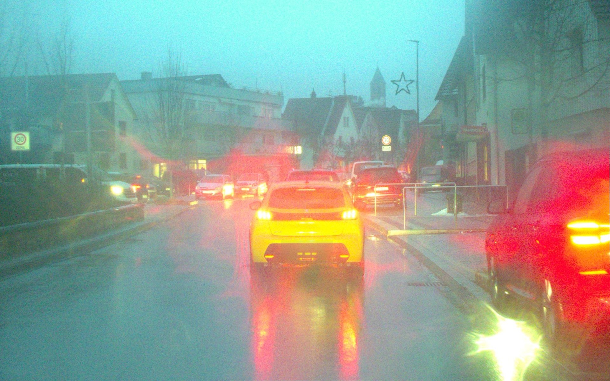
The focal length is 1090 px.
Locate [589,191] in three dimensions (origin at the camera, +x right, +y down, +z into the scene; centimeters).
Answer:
(226, 4, 858)

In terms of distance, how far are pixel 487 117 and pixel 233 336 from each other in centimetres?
3644

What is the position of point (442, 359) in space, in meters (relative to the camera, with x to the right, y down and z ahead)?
(1.16, 1.43, 9.07)

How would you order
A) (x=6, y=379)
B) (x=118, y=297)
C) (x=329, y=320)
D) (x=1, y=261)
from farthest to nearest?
1. (x=1, y=261)
2. (x=329, y=320)
3. (x=118, y=297)
4. (x=6, y=379)

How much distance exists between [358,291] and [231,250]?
1901 millimetres

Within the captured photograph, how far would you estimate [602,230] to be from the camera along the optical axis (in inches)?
331

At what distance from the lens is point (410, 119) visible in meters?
68.5

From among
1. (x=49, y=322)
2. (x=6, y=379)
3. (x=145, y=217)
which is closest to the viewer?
(x=6, y=379)

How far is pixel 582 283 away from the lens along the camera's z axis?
329 inches

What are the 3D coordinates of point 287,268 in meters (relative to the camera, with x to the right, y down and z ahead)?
(-0.22, 1.15, 15.44)

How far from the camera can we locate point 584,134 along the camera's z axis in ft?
94.9

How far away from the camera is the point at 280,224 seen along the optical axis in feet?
50.9

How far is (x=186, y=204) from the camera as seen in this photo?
53672 mm

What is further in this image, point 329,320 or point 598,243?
point 329,320

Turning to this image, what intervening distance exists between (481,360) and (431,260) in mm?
9946

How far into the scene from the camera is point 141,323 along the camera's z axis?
11065 mm

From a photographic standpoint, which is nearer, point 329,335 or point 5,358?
point 5,358

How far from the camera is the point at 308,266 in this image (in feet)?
50.4

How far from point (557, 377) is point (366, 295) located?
7.27 meters

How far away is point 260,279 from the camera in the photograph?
50.7ft

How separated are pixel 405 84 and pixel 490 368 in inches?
2033

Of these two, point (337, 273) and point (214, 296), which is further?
point (337, 273)

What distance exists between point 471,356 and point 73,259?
1200 centimetres
